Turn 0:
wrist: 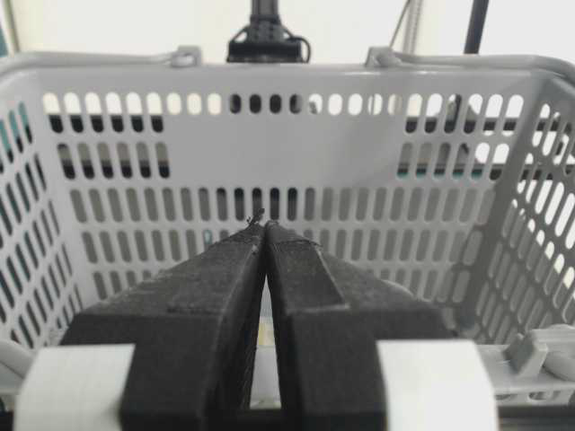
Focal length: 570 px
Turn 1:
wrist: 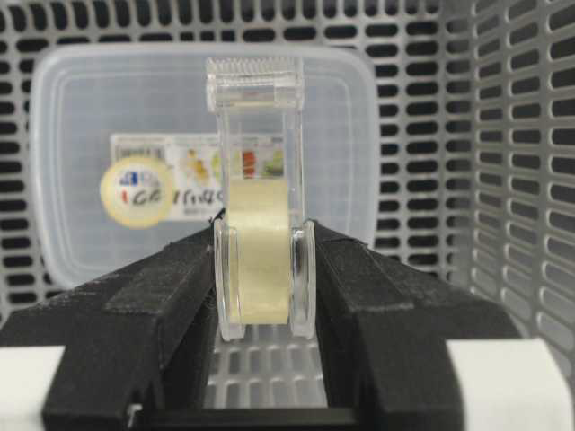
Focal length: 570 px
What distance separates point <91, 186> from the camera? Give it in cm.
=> 34.4
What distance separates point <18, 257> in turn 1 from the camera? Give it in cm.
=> 41.7
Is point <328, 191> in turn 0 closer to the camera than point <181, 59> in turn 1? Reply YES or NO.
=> NO.
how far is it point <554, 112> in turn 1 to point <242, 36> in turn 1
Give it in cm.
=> 21.4
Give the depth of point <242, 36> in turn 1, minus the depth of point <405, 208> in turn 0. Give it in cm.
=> -10.7
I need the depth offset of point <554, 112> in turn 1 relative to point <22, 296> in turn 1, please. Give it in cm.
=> -9.8
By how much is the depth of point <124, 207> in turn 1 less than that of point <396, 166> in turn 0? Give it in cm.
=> 15.3
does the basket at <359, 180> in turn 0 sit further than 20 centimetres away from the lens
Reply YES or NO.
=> YES.
